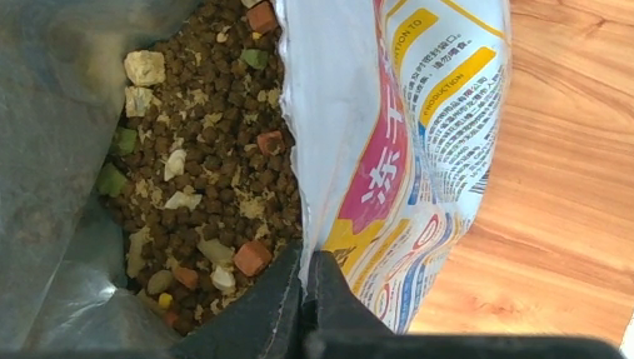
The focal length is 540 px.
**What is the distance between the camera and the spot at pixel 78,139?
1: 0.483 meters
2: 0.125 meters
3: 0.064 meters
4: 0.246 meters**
4: 0.246 meters

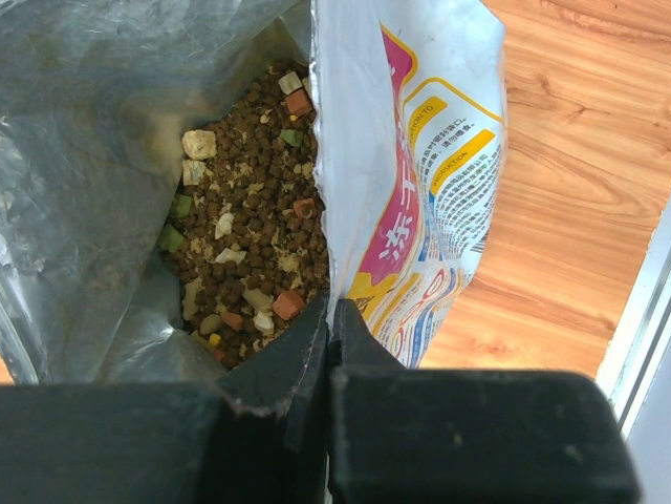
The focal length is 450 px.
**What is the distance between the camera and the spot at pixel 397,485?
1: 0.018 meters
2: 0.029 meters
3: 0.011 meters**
2: 0.029 meters

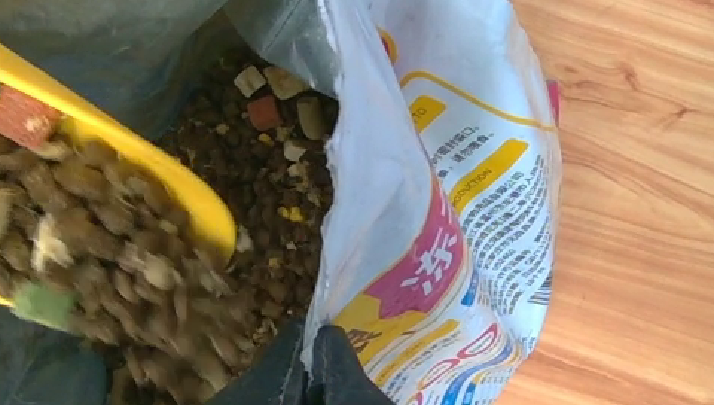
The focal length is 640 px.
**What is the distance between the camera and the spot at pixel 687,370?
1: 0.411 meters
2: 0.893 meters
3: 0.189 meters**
1: 0.411 meters

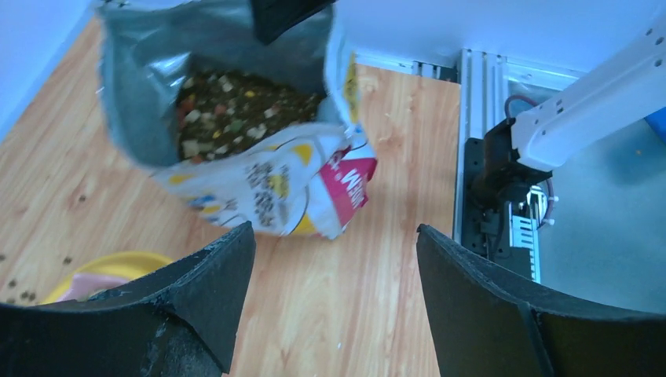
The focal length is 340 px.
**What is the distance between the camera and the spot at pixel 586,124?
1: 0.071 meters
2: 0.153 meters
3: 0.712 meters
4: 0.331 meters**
4: 0.331 meters

